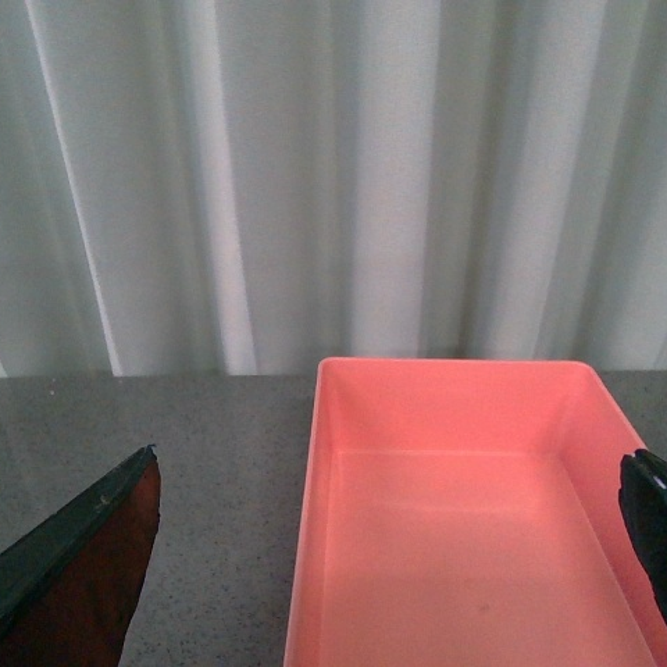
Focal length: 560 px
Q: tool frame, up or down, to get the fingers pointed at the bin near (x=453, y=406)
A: You'd move down.
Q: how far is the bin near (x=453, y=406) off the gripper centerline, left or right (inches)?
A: 4.0 in right.
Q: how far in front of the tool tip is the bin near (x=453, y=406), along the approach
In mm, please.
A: I'd say 348 mm.
